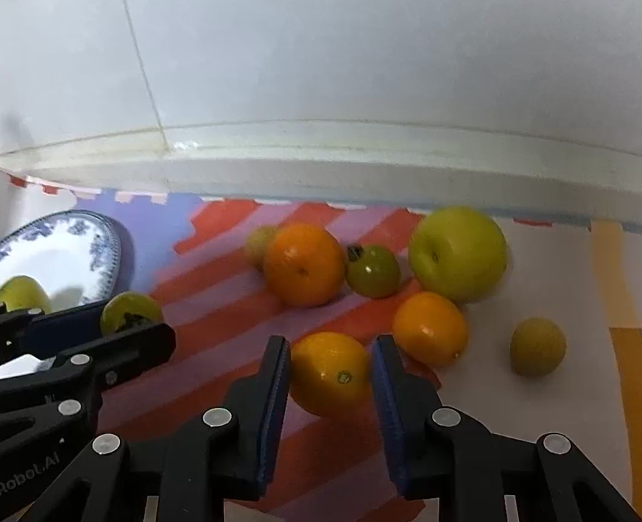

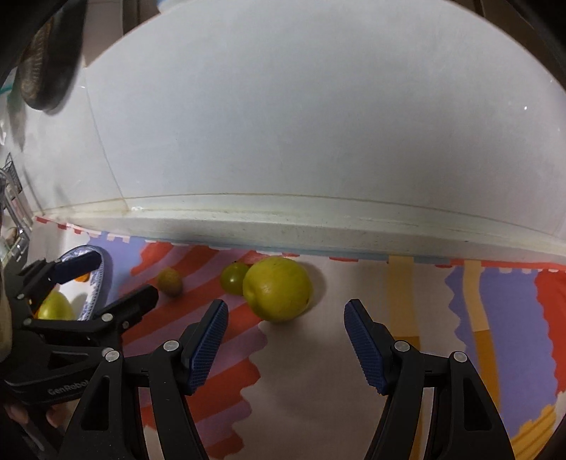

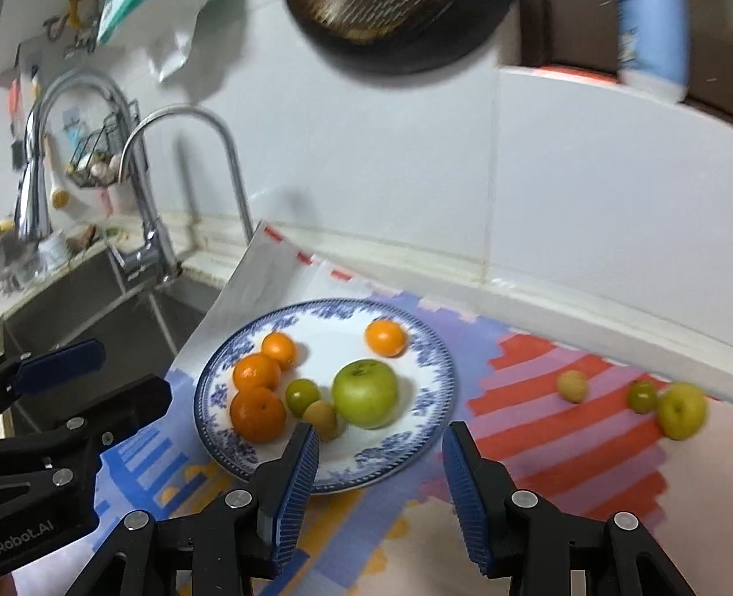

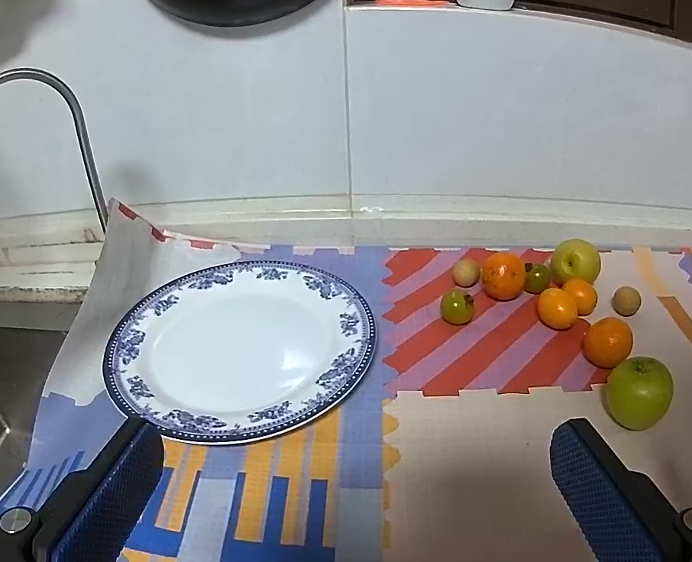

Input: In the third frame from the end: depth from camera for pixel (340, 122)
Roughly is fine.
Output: 13 centimetres.
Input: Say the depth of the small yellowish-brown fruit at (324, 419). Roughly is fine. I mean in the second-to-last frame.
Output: 23 centimetres.
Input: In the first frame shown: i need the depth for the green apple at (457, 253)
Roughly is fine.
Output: 16 centimetres.
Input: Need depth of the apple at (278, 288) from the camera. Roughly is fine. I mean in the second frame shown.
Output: 14 centimetres.
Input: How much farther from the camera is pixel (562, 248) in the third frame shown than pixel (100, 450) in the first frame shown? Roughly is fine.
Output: 21 centimetres.
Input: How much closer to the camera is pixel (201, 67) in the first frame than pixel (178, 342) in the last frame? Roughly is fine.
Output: 15 centimetres.
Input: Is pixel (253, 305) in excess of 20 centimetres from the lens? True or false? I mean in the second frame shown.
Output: False.
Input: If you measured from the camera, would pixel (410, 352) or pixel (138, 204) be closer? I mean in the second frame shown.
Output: Pixel (410, 352).
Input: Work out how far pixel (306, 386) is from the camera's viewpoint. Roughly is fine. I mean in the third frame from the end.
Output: 12 centimetres.
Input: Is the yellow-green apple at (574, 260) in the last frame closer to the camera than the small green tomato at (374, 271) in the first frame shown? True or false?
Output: False.
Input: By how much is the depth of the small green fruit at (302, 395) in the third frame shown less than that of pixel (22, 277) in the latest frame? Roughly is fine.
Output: 23 centimetres.
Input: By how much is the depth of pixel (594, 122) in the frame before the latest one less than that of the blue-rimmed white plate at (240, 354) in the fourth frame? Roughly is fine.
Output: 15 centimetres.
